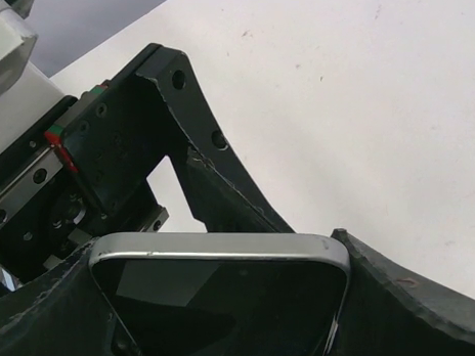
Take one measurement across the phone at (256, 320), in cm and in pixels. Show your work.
Real size ≈ 6.2 cm
Edge pixels: (119, 317), (337, 323)
Size in the image = sqrt((337 - 119)^2 + (323 - 317)^2) = 218 px
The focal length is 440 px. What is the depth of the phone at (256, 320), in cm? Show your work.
Distance = focal length * real size / size in the image = 440 * 6.2 / 218 = 12.5 cm
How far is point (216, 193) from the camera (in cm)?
19.5
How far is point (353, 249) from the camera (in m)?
0.123
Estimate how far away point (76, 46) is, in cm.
72.7
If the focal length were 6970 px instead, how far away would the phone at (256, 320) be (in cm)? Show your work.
Distance = focal length * real size / size in the image = 6970 * 6.2 / 218 = 198.2 cm
